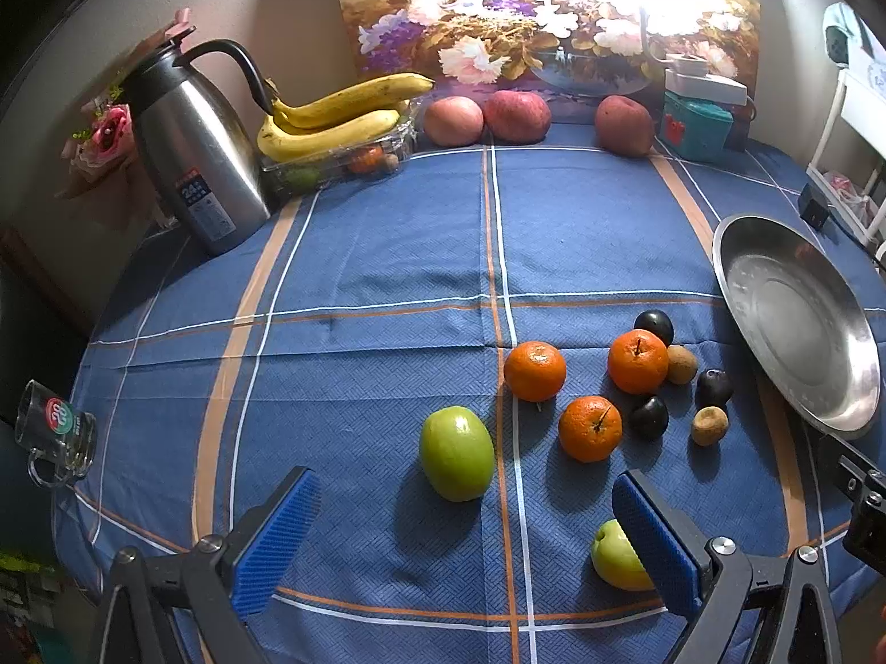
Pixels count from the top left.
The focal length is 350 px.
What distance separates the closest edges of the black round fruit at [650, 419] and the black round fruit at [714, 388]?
37mm

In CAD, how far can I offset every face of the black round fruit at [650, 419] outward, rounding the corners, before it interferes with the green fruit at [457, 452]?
83mm

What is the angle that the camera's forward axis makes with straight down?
34°

